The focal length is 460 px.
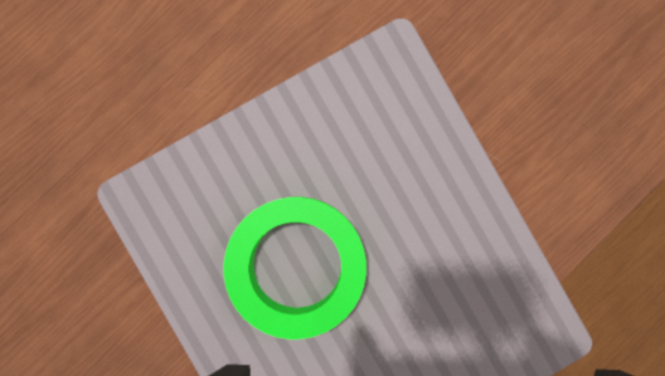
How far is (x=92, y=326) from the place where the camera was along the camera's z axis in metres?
0.407

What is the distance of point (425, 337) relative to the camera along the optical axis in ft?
1.319

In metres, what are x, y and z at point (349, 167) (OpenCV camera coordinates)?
(0.015, -0.017, 0.403)

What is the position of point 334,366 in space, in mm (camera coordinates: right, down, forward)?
(2, 155, 403)

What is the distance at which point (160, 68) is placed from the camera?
406 millimetres

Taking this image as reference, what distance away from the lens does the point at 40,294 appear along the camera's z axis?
0.408 meters

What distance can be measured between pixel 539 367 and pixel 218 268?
294 millimetres

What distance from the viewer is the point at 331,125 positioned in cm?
40.3

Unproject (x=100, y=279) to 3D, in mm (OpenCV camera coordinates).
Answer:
(-199, 79, 407)

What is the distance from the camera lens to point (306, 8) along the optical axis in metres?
0.404

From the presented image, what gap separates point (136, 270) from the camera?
0.407 metres

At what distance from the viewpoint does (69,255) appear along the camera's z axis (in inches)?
16.04

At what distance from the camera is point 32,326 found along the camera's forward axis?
16.06 inches
